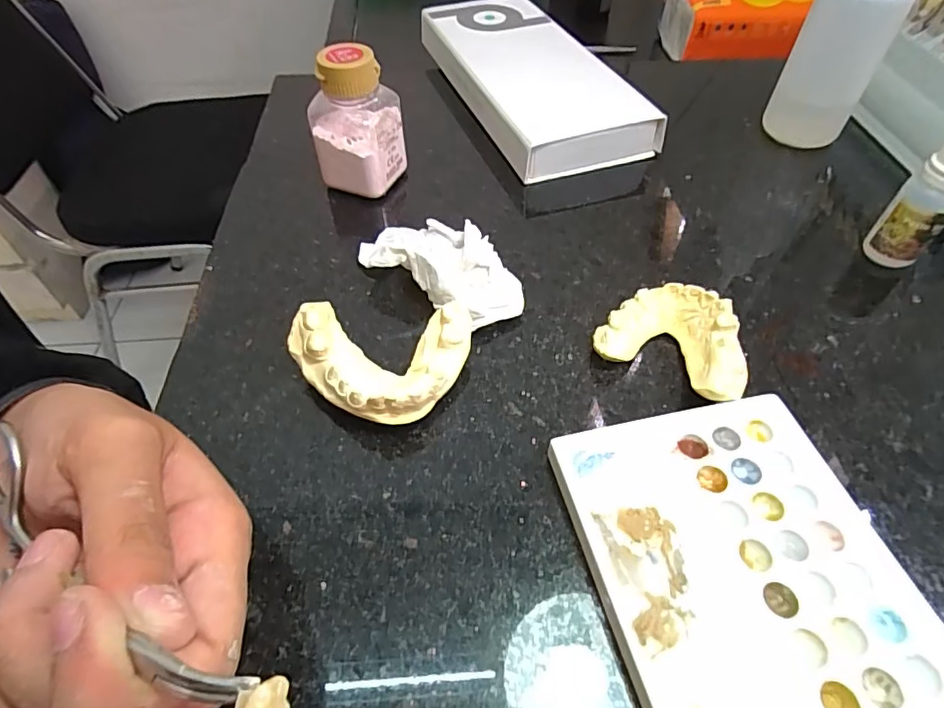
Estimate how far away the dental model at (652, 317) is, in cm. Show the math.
Endpoints: (597, 327), (747, 385)
Physical size ≈ 6.9 cm
Size in pixels = sqrt((747 - 597)^2 + (385 - 327)^2) = 161 px
Focal length ≈ 540 px
Distance from the camera = focal length * physical size / size in pixels = 540 * 6.9 / 161 = 23.1 cm
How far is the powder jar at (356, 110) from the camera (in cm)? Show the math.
Endpoints: (346, 41), (365, 197)
Physical size ≈ 8.8 cm
Size in pixels = sqrt((365 - 346)^2 + (197 - 41)^2) = 157 px
Distance from the camera = focal length * physical size / size in pixels = 540 * 8.8 / 157 = 30.3 cm
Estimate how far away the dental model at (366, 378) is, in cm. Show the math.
Endpoints: (288, 351), (470, 351)
Physical size ≈ 7.4 cm
Size in pixels = 470 - 288 = 182 px
Distance from the camera = focal length * physical size / size in pixels = 540 * 7.4 / 182 = 22.0 cm
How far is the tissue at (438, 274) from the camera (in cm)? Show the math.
Endpoints: (385, 229), (523, 310)
Physical size ≈ 7.8 cm
Size in pixels = sqrt((523 - 385)^2 + (310 - 229)^2) = 160 px
Distance from the camera = focal length * physical size / size in pixels = 540 * 7.8 / 160 = 26.3 cm
